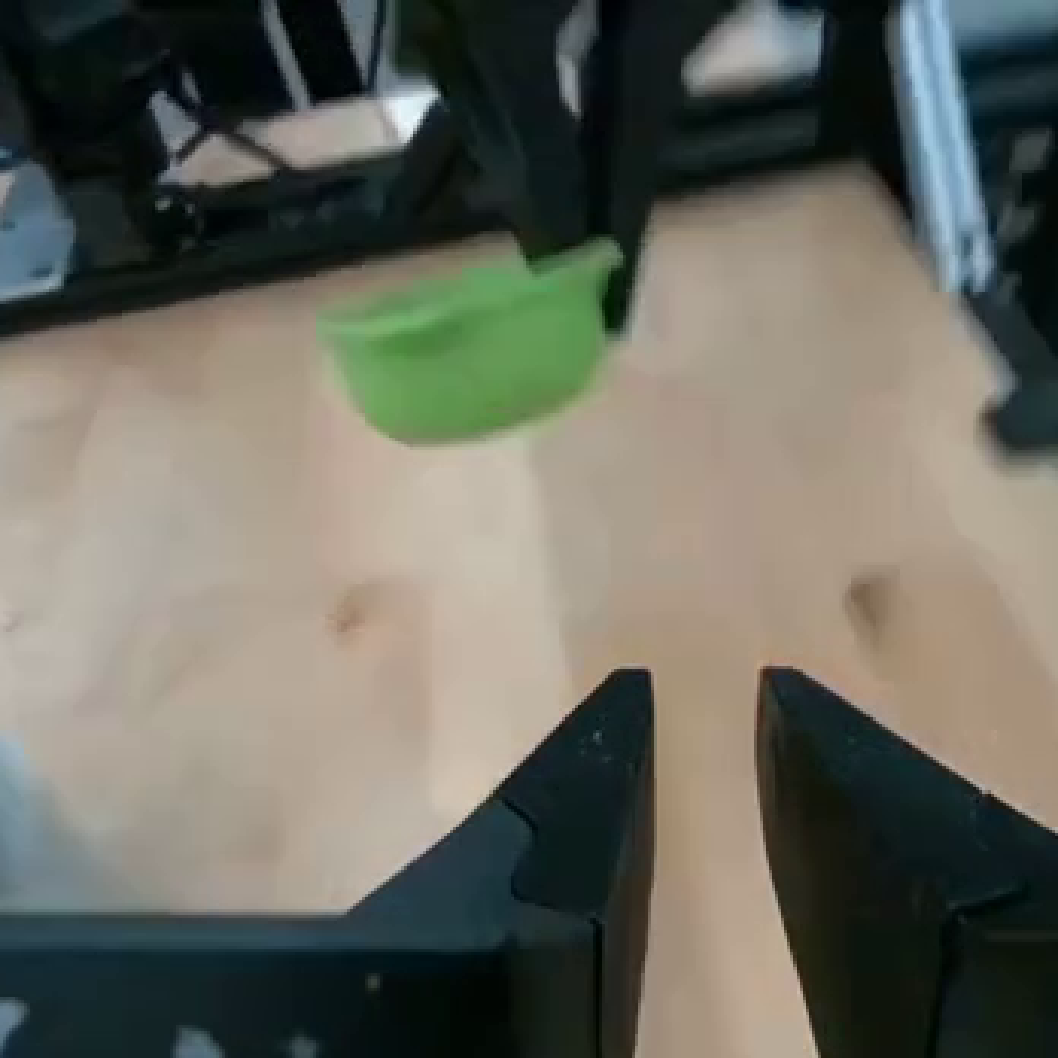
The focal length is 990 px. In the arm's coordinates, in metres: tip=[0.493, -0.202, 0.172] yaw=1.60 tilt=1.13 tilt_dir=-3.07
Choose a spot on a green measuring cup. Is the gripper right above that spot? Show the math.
Green measuring cup: pixel (469, 351)
Going straight down, the gripper lands: below the picture
Gap right in the picture ~ -0.039 m
Gap up in the picture ~ 0.093 m
Picture right, in the arm's axes = (cos(yaw), sin(yaw)) = (cos(1.60), sin(1.60)) = (-0.029, 1.000)
Picture up, in the arm's axes = (-sin(yaw), cos(yaw)) = (-1.000, -0.029)
Move = gap right * picture right + gap up * picture up = -0.039 * (-0.029, 1.000) + 0.093 * (-1.000, -0.029) = (-0.092, -0.042) m
Target = tip + move = (0.493, -0.202) + (-0.092, -0.042) = (0.401, -0.244) m
Distance to move = sqrt((-0.092)**2 + (-0.042)**2) = 0.101 m
Lined up (within 0.02 m)? 0.101 >= 0.02, so no
